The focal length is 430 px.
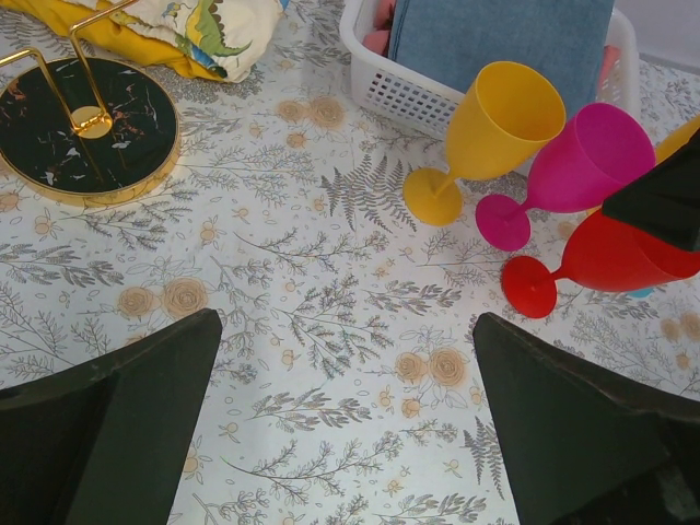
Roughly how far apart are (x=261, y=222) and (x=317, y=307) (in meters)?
0.102

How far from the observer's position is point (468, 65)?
50.7 centimetres

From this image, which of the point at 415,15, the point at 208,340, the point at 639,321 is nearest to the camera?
the point at 208,340

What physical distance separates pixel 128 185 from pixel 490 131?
317 millimetres

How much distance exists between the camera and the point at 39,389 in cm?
7.9

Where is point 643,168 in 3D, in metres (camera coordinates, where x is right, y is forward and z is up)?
(0.255, 0.369, 0.087)

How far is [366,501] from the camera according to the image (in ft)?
1.206

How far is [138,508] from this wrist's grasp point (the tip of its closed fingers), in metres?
0.079

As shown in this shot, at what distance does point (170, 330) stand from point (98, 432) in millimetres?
41

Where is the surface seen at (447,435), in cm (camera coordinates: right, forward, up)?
(9.1, 40.6, -16.1)

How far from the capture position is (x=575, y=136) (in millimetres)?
351

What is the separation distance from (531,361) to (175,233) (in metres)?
0.366

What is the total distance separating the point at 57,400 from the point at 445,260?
42.8 cm

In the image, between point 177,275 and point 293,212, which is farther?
point 293,212

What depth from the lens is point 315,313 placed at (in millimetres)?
411

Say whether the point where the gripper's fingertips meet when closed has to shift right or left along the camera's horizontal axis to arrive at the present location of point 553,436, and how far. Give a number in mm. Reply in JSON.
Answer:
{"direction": "right", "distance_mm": 48}

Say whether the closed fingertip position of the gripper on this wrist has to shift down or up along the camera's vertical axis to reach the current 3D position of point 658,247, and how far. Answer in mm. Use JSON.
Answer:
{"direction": "up", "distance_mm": 35}

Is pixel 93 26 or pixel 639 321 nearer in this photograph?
pixel 93 26

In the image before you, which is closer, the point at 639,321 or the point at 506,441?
the point at 506,441

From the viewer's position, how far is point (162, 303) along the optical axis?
1.232ft

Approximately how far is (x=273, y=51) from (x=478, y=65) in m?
0.245

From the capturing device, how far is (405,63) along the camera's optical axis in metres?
0.494

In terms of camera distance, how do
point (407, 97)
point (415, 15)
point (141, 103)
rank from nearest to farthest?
point (141, 103) → point (407, 97) → point (415, 15)

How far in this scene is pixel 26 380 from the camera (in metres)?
0.329

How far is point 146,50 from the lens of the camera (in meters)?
0.426

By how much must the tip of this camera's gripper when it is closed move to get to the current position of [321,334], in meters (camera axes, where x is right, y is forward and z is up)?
(-0.026, 0.256, -0.044)

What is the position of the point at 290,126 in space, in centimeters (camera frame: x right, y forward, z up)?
(-6.9, 47.3, 15.8)
